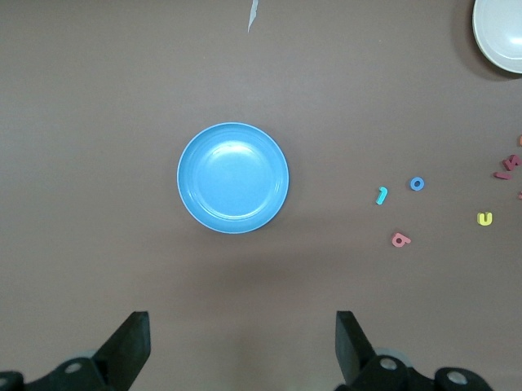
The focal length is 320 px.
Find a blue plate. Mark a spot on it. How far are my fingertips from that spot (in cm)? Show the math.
Where the fingertips would meet: pixel (243, 318), depth ~ 16.4 cm
Blue plate: pixel (232, 169), depth ~ 57.6 cm
Forward = object depth - fingertip depth = 57.6 - 16.4 = 41.2 cm
Right of the fingertips ~ -4.5 cm
Down from the fingertips ~ -11.7 cm
Total distance = sqrt(forward**2 + right**2 + down**2) = sqrt(41.2**2 + (-4.5)**2 + (-11.7)**2) = 43.1 cm
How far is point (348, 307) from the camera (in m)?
0.62
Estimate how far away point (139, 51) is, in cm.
54.9
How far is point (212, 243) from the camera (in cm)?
60.2
